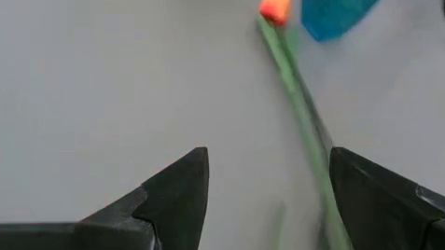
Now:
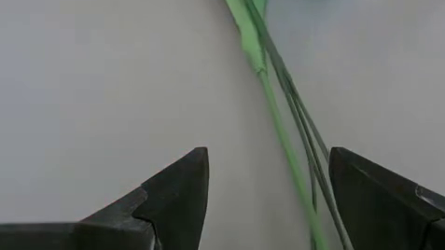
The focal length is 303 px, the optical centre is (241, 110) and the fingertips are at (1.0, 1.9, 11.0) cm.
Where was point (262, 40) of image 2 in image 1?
[294, 73]
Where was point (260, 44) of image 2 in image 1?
[293, 75]
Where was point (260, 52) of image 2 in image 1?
[293, 81]
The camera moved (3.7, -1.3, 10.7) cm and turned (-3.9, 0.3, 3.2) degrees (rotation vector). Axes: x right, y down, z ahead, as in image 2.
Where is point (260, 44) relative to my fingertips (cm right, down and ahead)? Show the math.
In image 1: (293, 75)
Lens distortion: small
Without the rotation = (293, 75) rotated by (3.9, -0.3, -3.2) degrees = (289, 51)
Disparity in x = 289 − 260 = 29 px
Pixels from centre = 289 − 241 = 48 px
Depth = (focal length × move right − pixels from centre × move ahead) / disparity = (303 × 3.7 − 48 × 10.7) / 29 = (1121.1 − 513.6) / 29 = 607.5 / 29 = 20.9 cm
Right of the camera = (x − centre x) × depth / focal length = (260 − 241) × 20.9 / 303 = 1.3 cm
Down from the camera = (y − centre y) × depth / focal length = (44 − 110) × 20.9 / 303 = -4.6 cm
Offset = (right, down, depth) − fingertips = (1.3, -4.6, 20.9) − (1.0, 1.9, 11.0) = (0.3, -6.5, 9.9) cm
Between the fingers? no
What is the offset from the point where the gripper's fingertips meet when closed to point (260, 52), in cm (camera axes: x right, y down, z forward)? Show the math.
In image 1: (293, 81)
Lens distortion: small
Without the rotation = (293, 81) rotated by (3.9, -0.3, -3.2) degrees = (290, 57)
Disparity in x = 290 − 260 = 30 px
Pixels from centre = 290 − 241 = 49 px
Depth = (focal length × move right − pixels from centre × move ahead) / disparity = (303 × 3.7 − 49 × 10.7) / 30 = (1121.1 − 524.3) / 30 = 596.8 / 30 = 19.9 cm
Right of the camera = (x − centre x) × depth / focal length = (260 − 241) × 19.9 / 303 = 1.2 cm
Down from the camera = (y − centre y) × depth / focal length = (52 − 110) × 19.9 / 303 = -3.8 cm
Offset = (right, down, depth) − fingertips = (1.2, -3.8, 19.9) − (1.0, 1.9, 11.0) = (0.2, -5.7, 8.9) cm
Between the fingers? no
